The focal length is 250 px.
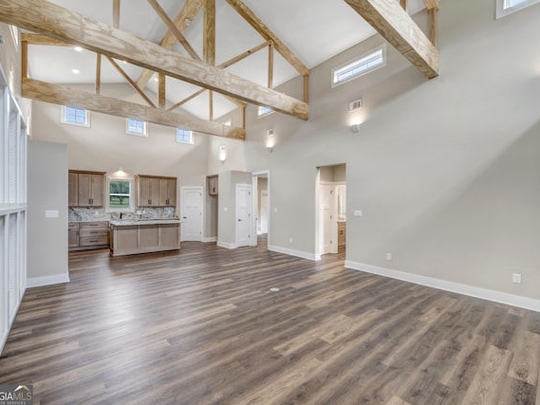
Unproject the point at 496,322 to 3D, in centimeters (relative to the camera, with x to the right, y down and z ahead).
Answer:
(258, 137, 282)

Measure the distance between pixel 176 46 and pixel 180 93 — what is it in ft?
7.78

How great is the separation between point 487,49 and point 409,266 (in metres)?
3.41

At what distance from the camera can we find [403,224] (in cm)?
438

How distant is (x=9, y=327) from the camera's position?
2.67 m

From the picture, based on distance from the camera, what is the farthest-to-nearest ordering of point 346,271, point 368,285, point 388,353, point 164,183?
point 164,183
point 346,271
point 368,285
point 388,353

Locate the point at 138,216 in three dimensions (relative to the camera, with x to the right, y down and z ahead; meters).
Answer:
(-4.50, 0.49, 8.82)

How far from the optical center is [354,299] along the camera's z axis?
3.54 meters

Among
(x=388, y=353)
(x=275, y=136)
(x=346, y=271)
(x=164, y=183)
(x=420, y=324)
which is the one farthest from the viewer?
(x=164, y=183)

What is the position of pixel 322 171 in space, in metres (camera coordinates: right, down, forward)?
(1.31, -0.78, 6.30)

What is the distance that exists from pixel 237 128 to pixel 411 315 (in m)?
6.76

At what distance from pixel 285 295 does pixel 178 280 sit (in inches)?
77.2

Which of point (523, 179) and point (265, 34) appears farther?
point (265, 34)

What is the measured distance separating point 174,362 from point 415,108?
15.9ft

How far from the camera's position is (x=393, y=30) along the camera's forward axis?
299 centimetres

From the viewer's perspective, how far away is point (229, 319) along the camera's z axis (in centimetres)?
295

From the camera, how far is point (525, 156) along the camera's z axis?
3.21 metres

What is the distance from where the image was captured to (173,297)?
3.66 metres

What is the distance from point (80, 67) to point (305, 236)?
7584mm

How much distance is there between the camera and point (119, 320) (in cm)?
297

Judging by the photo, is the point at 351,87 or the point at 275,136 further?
the point at 275,136

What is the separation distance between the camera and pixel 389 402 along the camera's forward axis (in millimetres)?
1711

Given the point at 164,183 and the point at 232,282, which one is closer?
the point at 232,282
